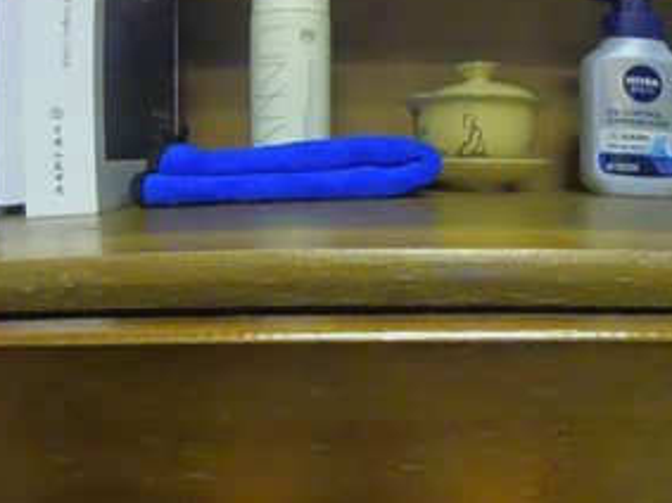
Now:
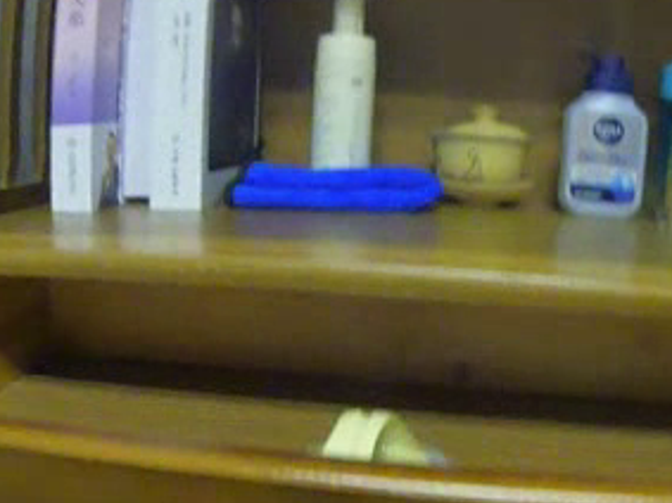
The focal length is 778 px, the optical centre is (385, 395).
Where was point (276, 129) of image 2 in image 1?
[202, 113]
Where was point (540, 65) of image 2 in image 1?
[532, 22]
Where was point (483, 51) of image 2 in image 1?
[458, 9]
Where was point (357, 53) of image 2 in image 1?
out of view
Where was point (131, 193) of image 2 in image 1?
[5, 200]
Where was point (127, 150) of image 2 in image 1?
out of view
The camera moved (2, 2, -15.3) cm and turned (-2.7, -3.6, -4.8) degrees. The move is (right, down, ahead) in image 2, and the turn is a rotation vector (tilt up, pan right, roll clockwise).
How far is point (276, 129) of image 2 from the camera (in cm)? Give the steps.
Match in image 1: (202, 113)
Lens distortion: too large to triangulate
Depth by eye ≈ 61.6 cm
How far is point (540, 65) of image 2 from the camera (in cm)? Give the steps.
Match in image 1: (532, 22)
Lens distortion: too large to triangulate
Depth by eye ≈ 58.1 cm
